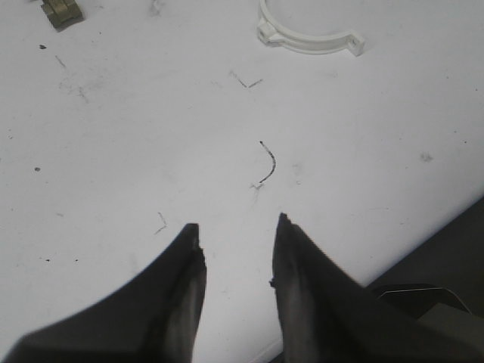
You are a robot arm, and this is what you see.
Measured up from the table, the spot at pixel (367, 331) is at 0.235 m.
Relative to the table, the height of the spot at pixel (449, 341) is 0.236 m.
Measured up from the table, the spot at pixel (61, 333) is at 0.240 m.
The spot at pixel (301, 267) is 0.210 m above the table.
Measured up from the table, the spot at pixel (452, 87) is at 0.000 m.
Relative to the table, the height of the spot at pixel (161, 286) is 0.222 m.
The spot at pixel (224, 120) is 0.000 m above the table.
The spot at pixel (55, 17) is 0.016 m above the table.
